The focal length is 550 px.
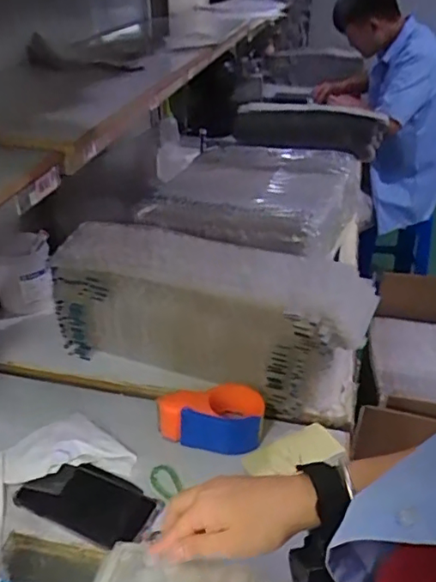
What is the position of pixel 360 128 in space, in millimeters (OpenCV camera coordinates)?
(436, -495, 1698)

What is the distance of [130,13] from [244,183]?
76.3cm

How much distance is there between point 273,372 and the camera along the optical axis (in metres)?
0.740

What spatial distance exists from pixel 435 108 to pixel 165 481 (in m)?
1.715

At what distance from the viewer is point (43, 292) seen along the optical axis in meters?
1.002

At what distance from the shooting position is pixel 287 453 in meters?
0.724

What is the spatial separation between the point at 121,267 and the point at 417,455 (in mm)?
564

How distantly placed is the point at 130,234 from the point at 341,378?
38.9 cm

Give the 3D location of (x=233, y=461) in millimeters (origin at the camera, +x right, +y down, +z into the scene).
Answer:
(21, 228, 722)

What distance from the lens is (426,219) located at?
7.119 ft

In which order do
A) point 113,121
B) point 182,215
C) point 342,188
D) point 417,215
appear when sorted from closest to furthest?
point 113,121, point 182,215, point 342,188, point 417,215

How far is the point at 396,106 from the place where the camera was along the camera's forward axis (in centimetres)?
189.6

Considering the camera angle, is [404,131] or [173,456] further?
[404,131]

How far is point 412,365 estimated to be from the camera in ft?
4.585

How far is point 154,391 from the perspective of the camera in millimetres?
843

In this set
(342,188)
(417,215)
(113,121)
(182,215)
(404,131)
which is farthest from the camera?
(417,215)

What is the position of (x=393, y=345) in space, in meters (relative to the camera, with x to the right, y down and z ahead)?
(0.477, 0.148, 1.483)

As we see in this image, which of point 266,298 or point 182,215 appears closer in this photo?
point 266,298

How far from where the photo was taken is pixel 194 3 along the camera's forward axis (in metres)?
1.750

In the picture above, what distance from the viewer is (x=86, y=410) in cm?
79.3

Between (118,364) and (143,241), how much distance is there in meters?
0.208

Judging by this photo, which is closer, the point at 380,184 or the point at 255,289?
the point at 255,289

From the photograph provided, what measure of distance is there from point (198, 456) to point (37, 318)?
0.445m
